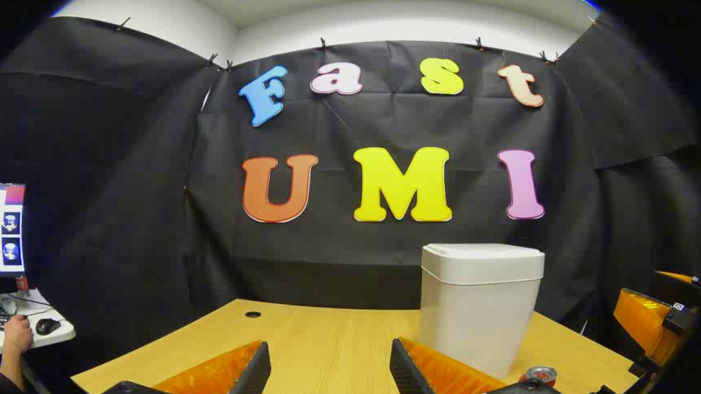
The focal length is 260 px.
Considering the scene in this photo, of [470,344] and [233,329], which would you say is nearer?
[470,344]

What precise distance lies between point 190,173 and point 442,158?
3.132 feet

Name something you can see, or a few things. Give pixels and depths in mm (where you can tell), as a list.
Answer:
- mouse (47,327)
- light wooden desk (306,344): 470 mm
- red pop can (540,377)

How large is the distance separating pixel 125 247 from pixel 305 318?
66.1cm

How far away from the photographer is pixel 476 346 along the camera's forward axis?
0.29 meters

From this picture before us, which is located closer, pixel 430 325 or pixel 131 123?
pixel 430 325

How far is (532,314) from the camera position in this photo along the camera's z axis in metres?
0.29

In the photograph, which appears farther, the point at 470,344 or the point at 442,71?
the point at 442,71

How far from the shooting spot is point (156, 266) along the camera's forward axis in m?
0.70

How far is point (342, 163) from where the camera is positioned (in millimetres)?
902

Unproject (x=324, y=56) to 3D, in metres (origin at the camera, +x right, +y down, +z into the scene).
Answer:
(-0.105, -0.758, 1.040)

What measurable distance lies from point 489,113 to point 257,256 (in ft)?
3.43

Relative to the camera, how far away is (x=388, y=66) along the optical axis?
0.98 m

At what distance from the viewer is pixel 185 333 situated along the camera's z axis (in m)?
0.43

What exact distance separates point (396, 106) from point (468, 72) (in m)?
0.40

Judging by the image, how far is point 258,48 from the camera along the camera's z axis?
3.579 feet

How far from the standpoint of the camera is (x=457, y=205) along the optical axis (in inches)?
31.66

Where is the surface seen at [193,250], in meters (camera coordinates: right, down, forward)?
(-0.600, 0.211, 0.836)
